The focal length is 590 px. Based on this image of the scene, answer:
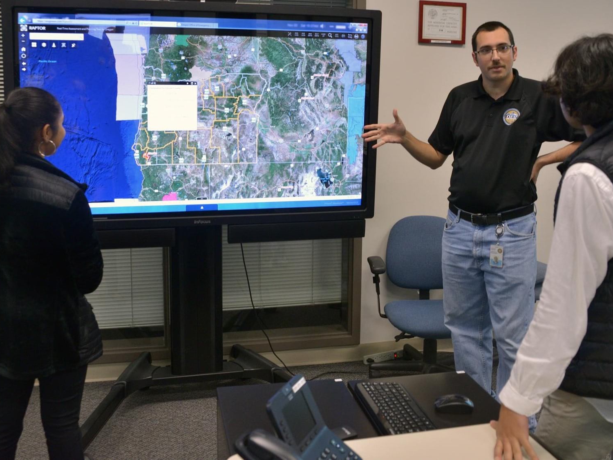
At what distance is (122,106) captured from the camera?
2597 mm

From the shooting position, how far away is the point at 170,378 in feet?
9.63

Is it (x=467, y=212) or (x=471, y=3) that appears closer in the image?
(x=467, y=212)

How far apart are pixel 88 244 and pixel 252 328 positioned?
1.88m

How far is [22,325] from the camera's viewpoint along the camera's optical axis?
182cm

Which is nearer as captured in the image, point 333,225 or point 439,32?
point 333,225

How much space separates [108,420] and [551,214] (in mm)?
2948

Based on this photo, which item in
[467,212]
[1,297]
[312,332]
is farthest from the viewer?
[312,332]

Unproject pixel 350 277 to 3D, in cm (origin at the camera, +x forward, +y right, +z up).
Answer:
(359, 27, -29)

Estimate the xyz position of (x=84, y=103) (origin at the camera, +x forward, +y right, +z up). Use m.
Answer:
(2.56, -0.97, 0.55)

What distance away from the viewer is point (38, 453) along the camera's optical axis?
2.57 meters

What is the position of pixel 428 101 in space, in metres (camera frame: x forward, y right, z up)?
(3.53, 0.73, 0.78)

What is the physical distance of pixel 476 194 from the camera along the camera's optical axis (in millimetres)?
2413

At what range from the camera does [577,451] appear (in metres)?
1.31

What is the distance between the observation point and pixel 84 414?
2.92 meters

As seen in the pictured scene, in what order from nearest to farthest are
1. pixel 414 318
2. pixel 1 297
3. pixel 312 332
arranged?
pixel 1 297 < pixel 414 318 < pixel 312 332

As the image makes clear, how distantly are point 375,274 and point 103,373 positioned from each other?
164 centimetres

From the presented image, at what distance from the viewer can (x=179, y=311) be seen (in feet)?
9.62

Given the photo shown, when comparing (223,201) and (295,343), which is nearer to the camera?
(223,201)

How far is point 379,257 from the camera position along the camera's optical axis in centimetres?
324

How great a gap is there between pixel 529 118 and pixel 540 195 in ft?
5.20

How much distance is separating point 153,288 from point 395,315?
1.41 metres

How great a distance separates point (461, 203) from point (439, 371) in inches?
47.3
